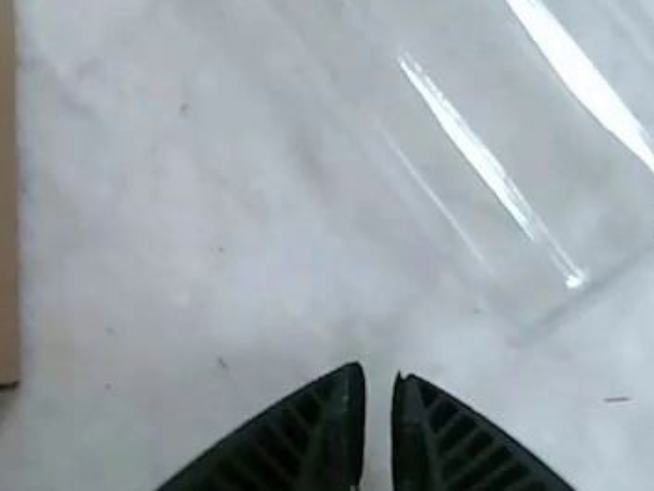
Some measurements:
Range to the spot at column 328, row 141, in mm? about 164 mm
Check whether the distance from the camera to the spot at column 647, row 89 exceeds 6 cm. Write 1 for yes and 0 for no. 1
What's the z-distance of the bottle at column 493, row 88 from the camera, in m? about 0.157 m
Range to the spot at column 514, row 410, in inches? about 6.1 in
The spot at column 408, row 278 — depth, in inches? about 6.3 in
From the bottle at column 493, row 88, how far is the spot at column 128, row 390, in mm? about 89 mm
